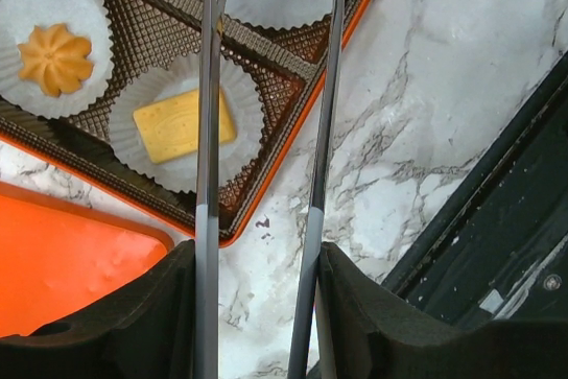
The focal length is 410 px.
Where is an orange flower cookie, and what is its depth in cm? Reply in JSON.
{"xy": [55, 53], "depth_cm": 23.9}
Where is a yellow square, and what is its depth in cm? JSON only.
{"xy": [166, 123], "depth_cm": 24.9}
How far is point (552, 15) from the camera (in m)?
0.250
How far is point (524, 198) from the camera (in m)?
0.275
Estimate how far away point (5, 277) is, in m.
0.287
